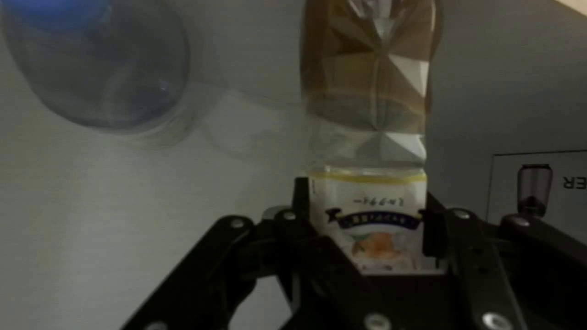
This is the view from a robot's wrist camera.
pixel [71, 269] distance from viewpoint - 0.31 meters.
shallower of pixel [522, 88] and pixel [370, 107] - Pixel [370, 107].
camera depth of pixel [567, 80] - 0.22 meters.
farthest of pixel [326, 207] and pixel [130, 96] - Pixel [130, 96].
